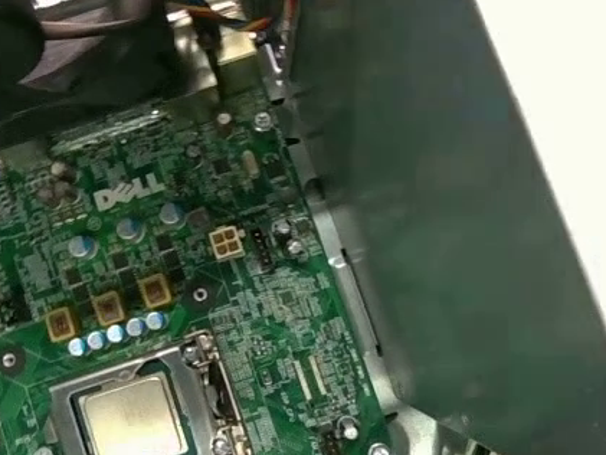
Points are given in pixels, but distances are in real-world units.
**Question:** For the log: distance between the spot at pixel (583, 297) and the spot at pixel (580, 19)? A rough figure will do.
**Answer:** 38 mm

**Question:** How far does the camera sit from the spot at pixel (17, 392)? A rough figure will do.
**Answer:** 198 mm

**Question:** Which has the larger depth value, the spot at pixel (94, 84) or the spot at pixel (85, 411)?
**Answer:** the spot at pixel (85, 411)

**Question:** Who is nearer to the camera, the spot at pixel (592, 323) or the spot at pixel (190, 65)?
**Answer:** the spot at pixel (592, 323)

